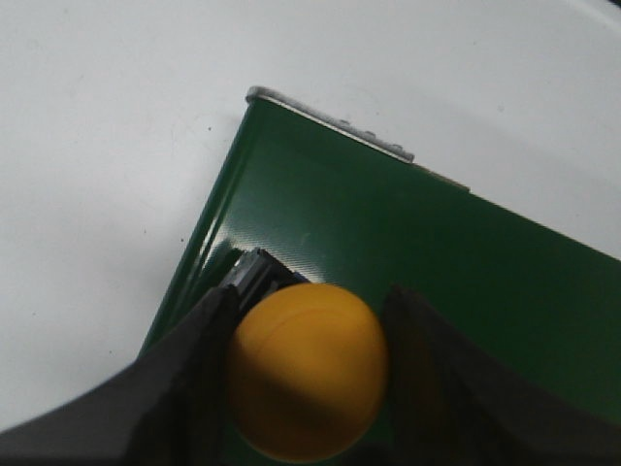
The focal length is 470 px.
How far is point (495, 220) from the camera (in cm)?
23.0
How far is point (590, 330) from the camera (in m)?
0.24
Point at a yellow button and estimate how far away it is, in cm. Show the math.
Location: (307, 358)
Edge pixels: (227, 372), (386, 372)
Span in the image = 386 - 227 = 159 px
Real span ~ 3.8 cm
Depth = focal length * real span / span in the image = 470 * 3.8 / 159 = 11.2 cm
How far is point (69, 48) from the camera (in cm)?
26.0
